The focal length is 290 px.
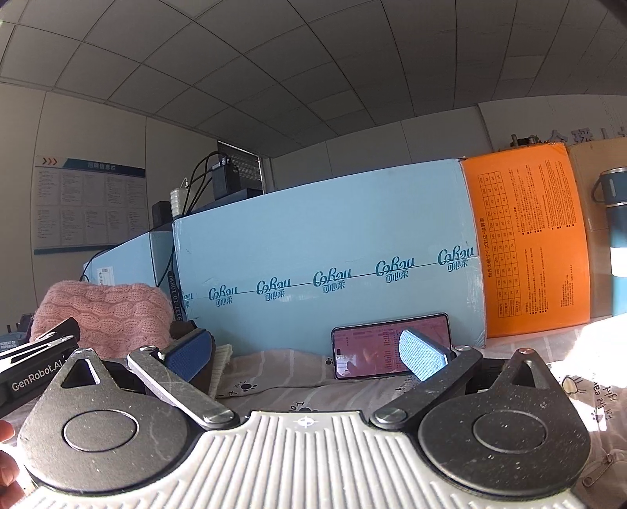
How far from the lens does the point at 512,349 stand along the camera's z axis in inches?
11.88

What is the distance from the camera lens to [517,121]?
2.85 metres

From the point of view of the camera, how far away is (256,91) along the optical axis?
8.491 ft

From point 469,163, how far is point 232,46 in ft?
7.42

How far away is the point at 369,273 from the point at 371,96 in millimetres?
3314

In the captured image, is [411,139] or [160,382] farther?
[411,139]

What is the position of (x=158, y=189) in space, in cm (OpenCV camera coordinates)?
(-143.8, -70.5, 259.7)

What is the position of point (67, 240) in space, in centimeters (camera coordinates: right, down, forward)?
(-180.6, -15.7, 170.1)

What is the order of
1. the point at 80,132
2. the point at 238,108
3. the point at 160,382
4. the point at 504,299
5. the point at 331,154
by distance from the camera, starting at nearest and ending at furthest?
the point at 160,382 < the point at 504,299 < the point at 80,132 < the point at 238,108 < the point at 331,154

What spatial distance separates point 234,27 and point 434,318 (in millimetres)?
2285

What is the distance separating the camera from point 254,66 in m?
2.16

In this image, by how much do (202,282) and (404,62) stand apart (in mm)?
2943

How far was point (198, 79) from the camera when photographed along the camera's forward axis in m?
2.15

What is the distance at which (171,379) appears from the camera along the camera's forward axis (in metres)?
0.07

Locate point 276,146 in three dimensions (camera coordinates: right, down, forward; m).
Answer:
(-0.402, -1.717, 4.171)

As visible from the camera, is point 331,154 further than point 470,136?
Yes

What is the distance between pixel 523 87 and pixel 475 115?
2.937 ft

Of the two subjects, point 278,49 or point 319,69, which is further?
point 319,69

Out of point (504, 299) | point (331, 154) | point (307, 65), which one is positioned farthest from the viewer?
point (331, 154)

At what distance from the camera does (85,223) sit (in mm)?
1862

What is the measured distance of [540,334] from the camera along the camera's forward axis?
1.057ft

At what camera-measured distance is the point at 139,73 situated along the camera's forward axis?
5.882ft

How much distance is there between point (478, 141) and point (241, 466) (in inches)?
169.71
